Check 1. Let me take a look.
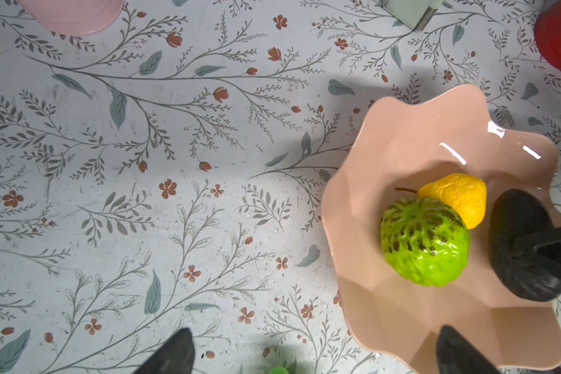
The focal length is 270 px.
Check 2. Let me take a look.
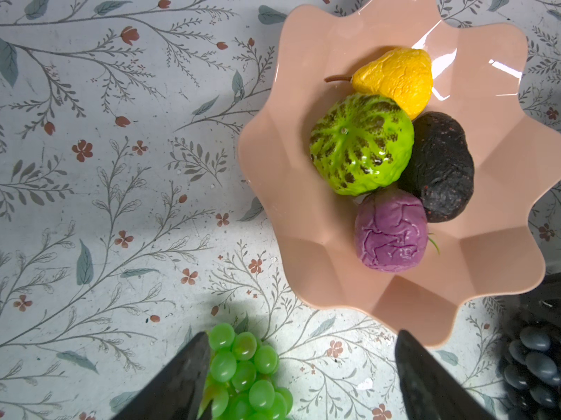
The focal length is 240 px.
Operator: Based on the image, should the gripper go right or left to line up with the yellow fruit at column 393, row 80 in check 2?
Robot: Right
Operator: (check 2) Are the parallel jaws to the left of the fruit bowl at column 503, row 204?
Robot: Yes
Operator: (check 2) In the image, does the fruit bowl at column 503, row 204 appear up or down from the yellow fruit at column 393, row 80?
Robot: Down
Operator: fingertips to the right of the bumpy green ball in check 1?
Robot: No
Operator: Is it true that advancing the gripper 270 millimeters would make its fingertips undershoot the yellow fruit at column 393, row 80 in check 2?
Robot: No
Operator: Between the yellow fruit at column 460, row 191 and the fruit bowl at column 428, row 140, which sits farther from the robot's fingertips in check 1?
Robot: The fruit bowl
